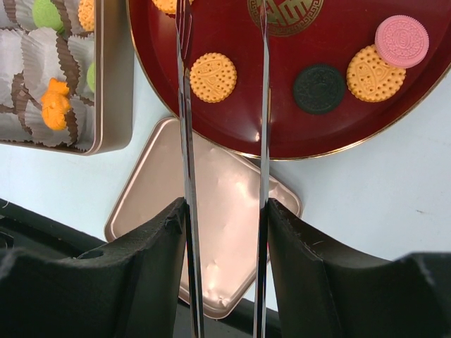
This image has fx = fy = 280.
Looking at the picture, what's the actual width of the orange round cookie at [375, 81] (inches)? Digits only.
1.8
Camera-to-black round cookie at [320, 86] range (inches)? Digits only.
9.8
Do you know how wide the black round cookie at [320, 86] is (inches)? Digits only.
1.8
